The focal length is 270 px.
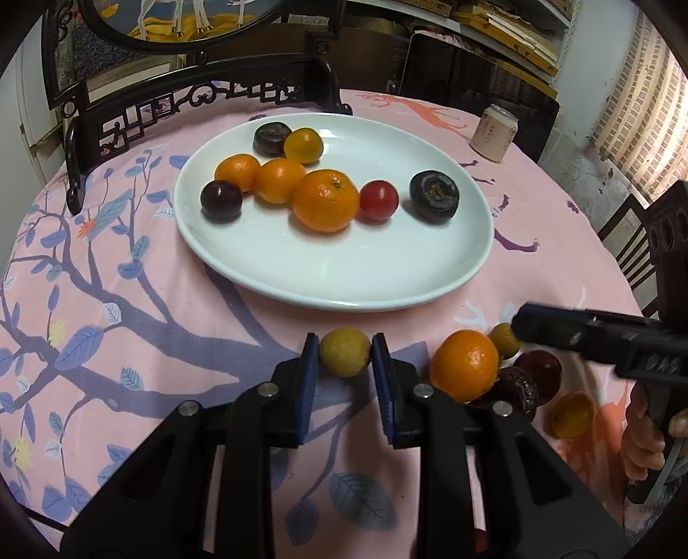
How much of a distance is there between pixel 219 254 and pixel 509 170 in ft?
1.465

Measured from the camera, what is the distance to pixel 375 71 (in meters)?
0.834

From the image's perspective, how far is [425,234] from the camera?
0.202 m

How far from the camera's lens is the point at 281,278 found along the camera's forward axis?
6.13 inches

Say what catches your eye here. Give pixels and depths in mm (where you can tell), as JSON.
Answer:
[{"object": "pink patterned cloth", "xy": [129, 301], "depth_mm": 132}, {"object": "white plate", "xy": [335, 284], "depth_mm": 161}, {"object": "dark carved wooden stand", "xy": [129, 124]}, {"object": "small yellow-green fruit", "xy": [344, 351], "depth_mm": 112}, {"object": "pale can", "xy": [492, 133], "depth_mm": 335}]

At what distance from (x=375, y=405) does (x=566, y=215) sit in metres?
0.430

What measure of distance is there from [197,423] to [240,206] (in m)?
0.148

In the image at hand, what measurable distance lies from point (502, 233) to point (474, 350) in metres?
0.180

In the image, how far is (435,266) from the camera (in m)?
0.179

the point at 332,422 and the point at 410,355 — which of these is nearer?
the point at 332,422

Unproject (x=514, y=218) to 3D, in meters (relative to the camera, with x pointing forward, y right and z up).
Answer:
(0.261, 0.202, 0.064)

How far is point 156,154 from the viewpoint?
0.222 m

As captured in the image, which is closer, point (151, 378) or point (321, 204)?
point (151, 378)

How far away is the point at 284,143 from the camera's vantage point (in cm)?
21.9

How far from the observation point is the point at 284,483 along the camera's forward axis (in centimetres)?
9.4

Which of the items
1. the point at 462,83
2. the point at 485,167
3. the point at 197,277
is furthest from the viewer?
the point at 462,83

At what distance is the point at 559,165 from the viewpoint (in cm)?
106.6

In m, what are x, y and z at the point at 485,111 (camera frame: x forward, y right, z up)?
(0.332, 0.235, 0.267)
